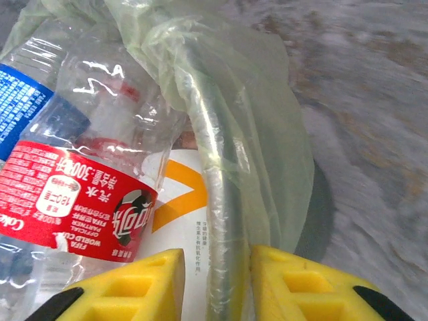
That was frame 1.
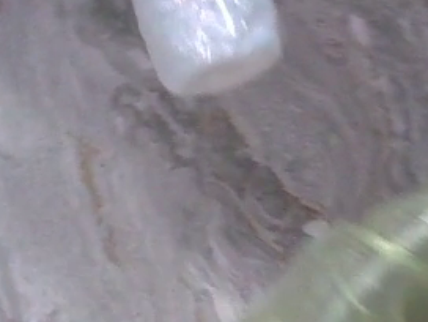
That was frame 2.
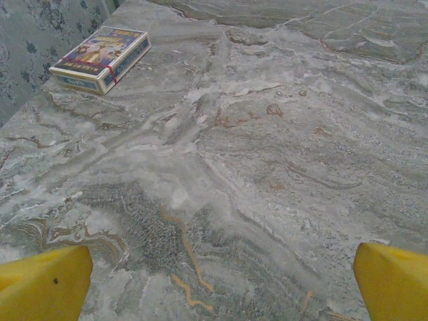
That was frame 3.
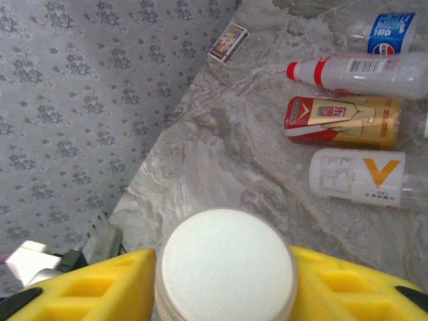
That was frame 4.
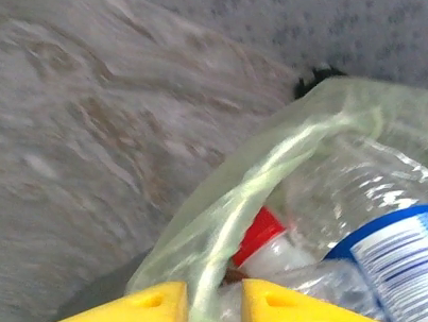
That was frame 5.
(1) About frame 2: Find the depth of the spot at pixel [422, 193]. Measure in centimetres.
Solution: Roughly 17.9 centimeters.
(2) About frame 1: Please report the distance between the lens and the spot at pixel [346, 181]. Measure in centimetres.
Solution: Roughly 31.1 centimeters.
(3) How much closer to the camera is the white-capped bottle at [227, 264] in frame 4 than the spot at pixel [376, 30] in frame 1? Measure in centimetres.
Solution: 24.2 centimeters.
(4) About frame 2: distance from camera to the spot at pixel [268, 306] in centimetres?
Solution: Roughly 18.6 centimeters.
